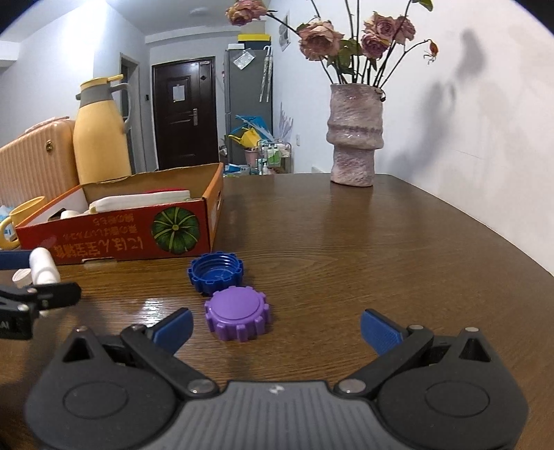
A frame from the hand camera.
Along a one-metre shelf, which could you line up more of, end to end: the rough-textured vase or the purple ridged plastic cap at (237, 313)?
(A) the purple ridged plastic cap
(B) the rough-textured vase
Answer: (A) the purple ridged plastic cap
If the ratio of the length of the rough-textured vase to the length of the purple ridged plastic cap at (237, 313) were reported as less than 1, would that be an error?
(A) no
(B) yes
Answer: (B) yes
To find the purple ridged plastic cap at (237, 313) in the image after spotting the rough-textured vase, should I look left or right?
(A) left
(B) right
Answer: (A) left
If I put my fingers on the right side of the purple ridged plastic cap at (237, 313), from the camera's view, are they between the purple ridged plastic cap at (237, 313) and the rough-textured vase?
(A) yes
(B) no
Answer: (A) yes
